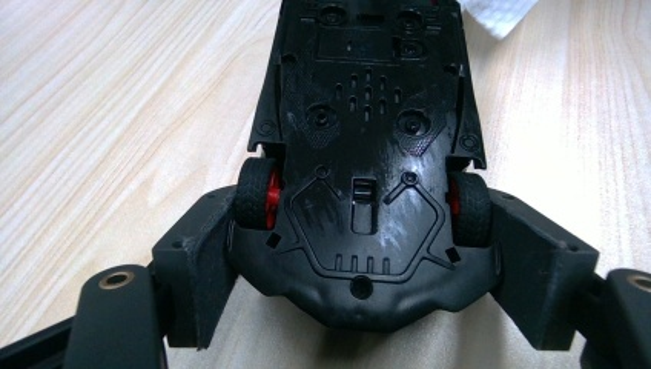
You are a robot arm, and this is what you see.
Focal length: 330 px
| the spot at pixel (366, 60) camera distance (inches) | 3.7 |
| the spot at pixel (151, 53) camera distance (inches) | 7.5 |
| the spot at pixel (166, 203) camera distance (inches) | 5.3 |
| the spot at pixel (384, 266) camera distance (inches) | 2.8 |
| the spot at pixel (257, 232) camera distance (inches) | 3.0 |
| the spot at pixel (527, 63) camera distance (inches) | 5.6 |
